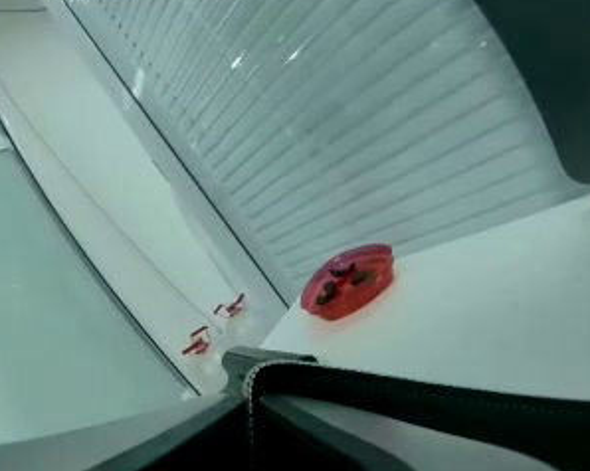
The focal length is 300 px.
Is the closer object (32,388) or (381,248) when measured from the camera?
(381,248)

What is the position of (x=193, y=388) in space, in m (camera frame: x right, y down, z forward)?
(-0.442, 0.687, 1.187)

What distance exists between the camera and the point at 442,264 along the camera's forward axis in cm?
25.4

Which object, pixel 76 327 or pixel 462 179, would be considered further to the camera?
pixel 76 327

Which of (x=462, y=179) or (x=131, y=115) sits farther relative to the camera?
(x=131, y=115)

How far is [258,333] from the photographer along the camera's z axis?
1.493 metres

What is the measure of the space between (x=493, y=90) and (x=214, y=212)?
373mm

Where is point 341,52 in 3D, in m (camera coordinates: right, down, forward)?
(0.045, -0.168, 0.250)

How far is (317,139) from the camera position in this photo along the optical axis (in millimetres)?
309

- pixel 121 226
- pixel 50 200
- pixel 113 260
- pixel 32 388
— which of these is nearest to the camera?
pixel 32 388

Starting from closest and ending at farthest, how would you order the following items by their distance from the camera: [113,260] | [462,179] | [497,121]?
[497,121], [462,179], [113,260]

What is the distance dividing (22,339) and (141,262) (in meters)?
0.719

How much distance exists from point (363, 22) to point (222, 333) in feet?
4.779

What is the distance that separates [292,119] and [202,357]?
125.8 cm

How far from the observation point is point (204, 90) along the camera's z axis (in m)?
0.341

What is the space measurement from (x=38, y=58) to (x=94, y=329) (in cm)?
166.4

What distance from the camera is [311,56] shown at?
0.866ft

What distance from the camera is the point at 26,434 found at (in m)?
0.688

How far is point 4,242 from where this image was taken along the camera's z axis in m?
0.838

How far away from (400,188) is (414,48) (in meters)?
0.130

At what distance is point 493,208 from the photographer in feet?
0.824

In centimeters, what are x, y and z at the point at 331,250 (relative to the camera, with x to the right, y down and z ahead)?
(4.6, 1.9, 37.6)

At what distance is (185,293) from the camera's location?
1554 millimetres
